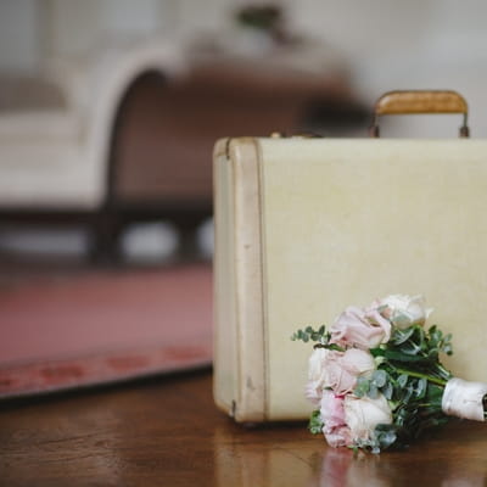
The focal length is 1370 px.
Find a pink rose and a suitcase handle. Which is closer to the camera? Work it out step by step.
Pink rose: at (360, 329), depth ~ 159.1 cm
Suitcase handle: at (419, 106), depth ~ 180.4 cm
Comparison: 159.1 < 180.4
Closer to the camera: pink rose
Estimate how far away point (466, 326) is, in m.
1.74
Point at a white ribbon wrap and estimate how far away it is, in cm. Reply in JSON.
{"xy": [464, 398], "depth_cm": 161.4}
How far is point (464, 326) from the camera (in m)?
1.74
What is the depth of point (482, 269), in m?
1.75
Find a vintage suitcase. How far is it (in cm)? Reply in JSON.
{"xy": [426, 241], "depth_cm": 173.5}
